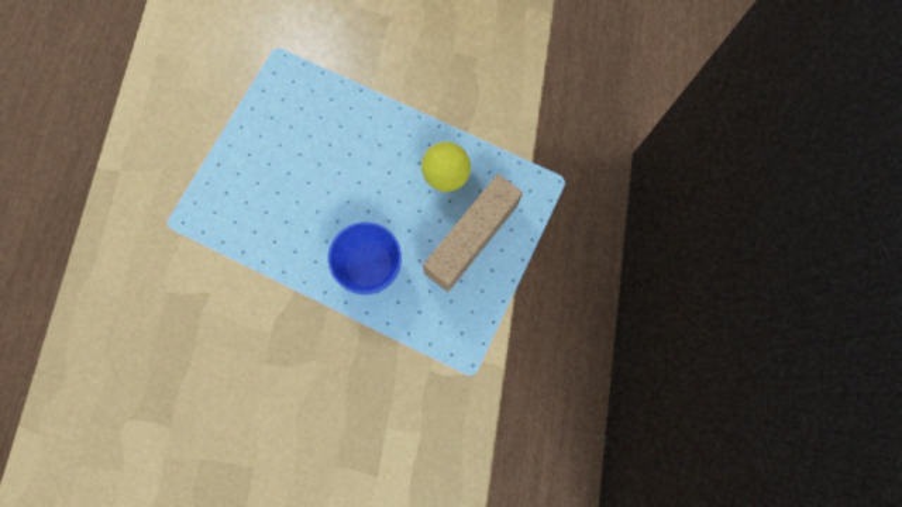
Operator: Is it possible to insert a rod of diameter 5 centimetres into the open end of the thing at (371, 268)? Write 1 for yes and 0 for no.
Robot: 1
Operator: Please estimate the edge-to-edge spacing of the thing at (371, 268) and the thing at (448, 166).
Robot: 7 centimetres
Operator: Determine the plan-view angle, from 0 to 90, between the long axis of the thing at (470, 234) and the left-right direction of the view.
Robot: 52 deg
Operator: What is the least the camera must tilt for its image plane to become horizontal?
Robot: 13 deg
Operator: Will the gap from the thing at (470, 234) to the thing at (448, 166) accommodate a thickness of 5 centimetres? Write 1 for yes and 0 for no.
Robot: 0
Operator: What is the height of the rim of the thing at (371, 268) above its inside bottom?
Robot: 4 centimetres
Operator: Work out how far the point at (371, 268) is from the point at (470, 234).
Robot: 13 centimetres
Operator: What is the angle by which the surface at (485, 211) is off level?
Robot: 0 deg
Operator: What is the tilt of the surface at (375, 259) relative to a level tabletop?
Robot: 0 deg
